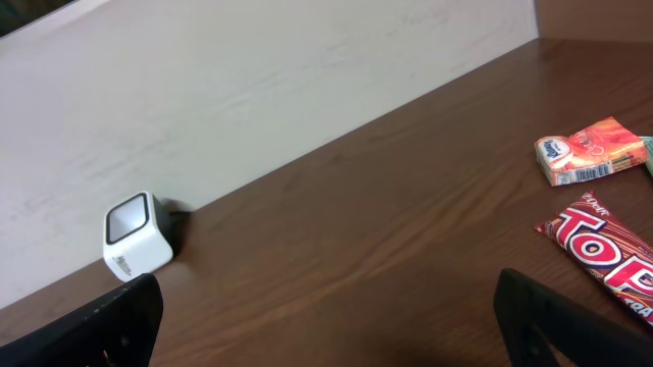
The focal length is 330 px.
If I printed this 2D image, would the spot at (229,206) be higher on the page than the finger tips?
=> Yes.
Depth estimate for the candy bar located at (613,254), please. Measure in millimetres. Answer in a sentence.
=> The depth at the candy bar located at (613,254) is 226 millimetres.
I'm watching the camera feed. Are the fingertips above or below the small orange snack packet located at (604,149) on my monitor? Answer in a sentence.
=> The fingertips appear below the small orange snack packet located at (604,149) in the shot.
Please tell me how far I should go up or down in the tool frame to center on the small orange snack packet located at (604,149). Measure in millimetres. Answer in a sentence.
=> The up/down move of the end effector in its own frame that lines it up with the small orange snack packet located at (604,149) is 25 millimetres down.
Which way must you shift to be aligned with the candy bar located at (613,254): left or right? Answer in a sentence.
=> The side of the gripper that the candy bar located at (613,254) is on is the right.
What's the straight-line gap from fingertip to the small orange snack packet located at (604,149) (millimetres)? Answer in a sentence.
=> From the end effector fingertips to the small orange snack packet located at (604,149) it is 333 millimetres.
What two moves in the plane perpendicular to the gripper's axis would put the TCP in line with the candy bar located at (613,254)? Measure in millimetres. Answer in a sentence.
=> To line the gripper up with the candy bar located at (613,254) in its own frame, it should move 199 millimetres right and 68 millimetres down.
